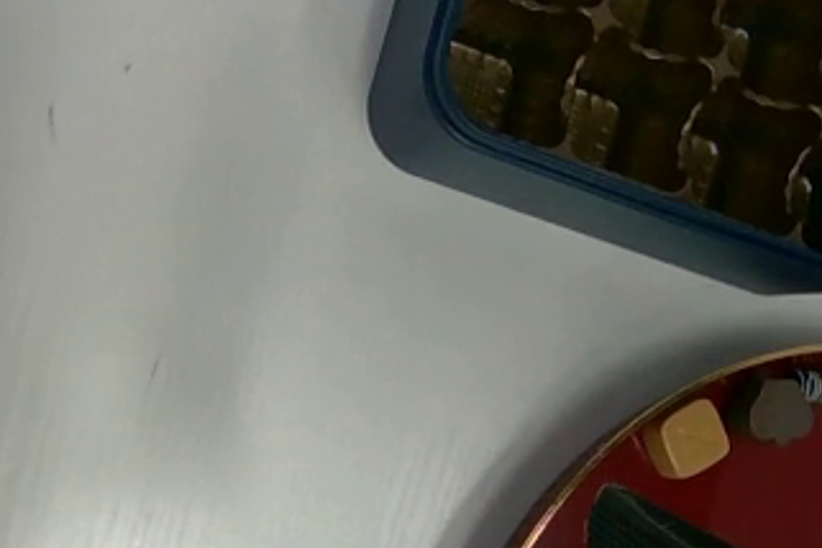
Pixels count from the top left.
**Question:** Pushing the tin at pixel [608, 208] rightward: does that bring it nearer the image centre?
**Answer:** no

**Question:** To hold on to the part of the tin at pixel [608, 208] with a single half-width crop, which side should I cut away, left or right?
**Answer:** left

